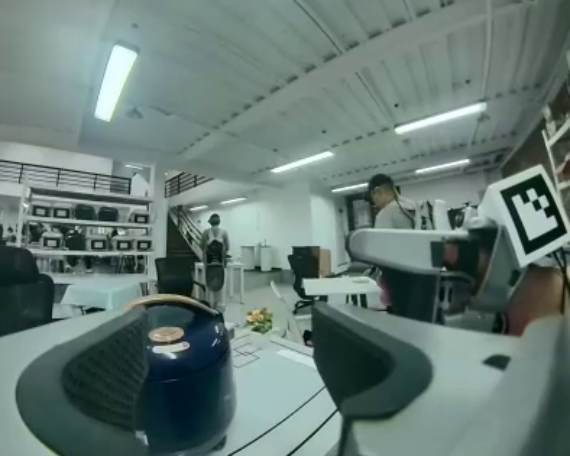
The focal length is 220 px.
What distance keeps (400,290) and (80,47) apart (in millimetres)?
2479

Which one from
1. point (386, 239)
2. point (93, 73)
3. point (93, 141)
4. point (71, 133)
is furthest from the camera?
point (93, 141)

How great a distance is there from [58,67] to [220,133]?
223.1 centimetres

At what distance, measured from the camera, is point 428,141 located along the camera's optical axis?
3.896 metres

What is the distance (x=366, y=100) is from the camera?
8.432ft

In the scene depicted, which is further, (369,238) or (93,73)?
(93,73)

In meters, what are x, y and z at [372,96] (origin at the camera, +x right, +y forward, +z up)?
(1.168, 2.461, 1.603)

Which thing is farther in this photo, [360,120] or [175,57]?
[360,120]

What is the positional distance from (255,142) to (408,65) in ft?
8.187

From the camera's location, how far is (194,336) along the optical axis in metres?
0.319

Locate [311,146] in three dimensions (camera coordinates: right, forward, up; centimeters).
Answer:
(53.7, 397.1, 150.2)

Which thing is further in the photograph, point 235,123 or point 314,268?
point 314,268

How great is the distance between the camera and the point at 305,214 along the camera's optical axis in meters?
5.445

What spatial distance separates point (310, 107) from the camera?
266.4 centimetres

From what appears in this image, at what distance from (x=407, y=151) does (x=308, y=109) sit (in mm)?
2882

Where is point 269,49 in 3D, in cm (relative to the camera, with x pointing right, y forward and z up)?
(-6.4, 161.3, 160.2)

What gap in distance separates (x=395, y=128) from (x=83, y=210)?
4.375m

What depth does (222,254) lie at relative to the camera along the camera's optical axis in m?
3.249

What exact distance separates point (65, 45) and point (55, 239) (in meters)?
2.333

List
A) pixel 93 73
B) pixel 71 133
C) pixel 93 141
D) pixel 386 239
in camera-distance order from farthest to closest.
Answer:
pixel 93 141
pixel 71 133
pixel 93 73
pixel 386 239

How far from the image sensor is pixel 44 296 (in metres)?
0.632

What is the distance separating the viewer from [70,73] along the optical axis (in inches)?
44.43

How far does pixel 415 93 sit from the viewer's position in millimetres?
2417
